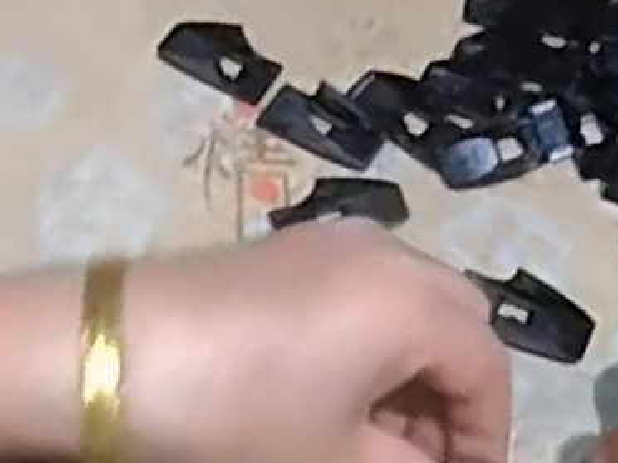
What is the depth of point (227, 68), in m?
0.383
